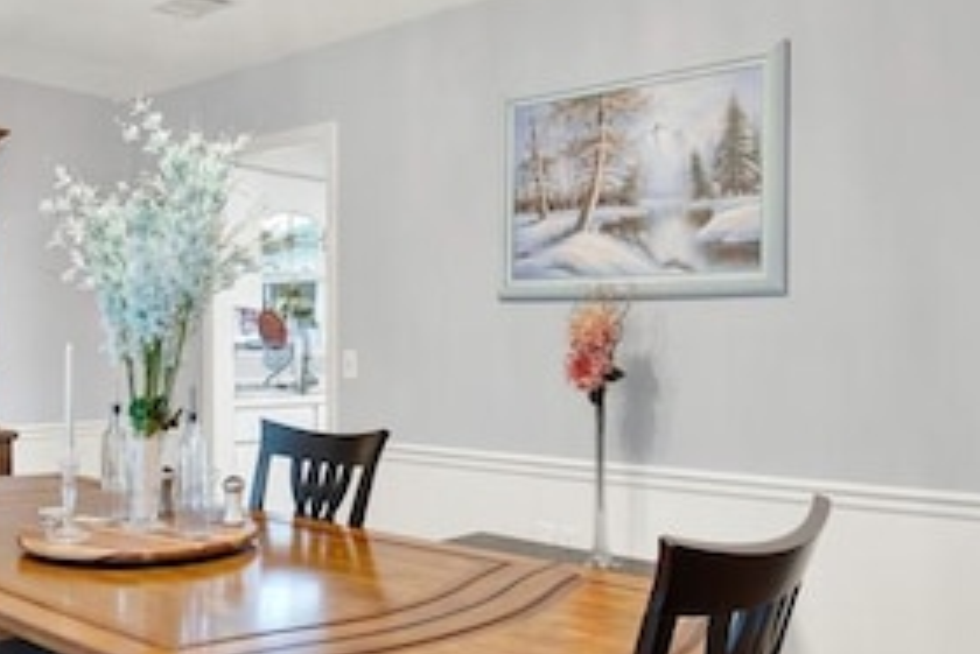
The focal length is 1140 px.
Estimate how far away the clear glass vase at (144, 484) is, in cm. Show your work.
Opposite edges: (143, 434), (144, 523)
Real size ≈ 19.5 cm
Size in the image = sqrt((144 - 143)^2 + (523 - 434)^2) = 89 px
Depth = focal length * real size / size in the image = 1140 * 19.5 / 89 = 249.8 cm
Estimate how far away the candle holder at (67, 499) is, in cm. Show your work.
Opposite edges: (65, 446), (70, 542)
Real size ≈ 21.4 cm
Size in the image = sqrt((70 - 65)^2 + (542 - 446)^2) = 96 px
Depth = focal length * real size / size in the image = 1140 * 21.4 / 96 = 254.1 cm
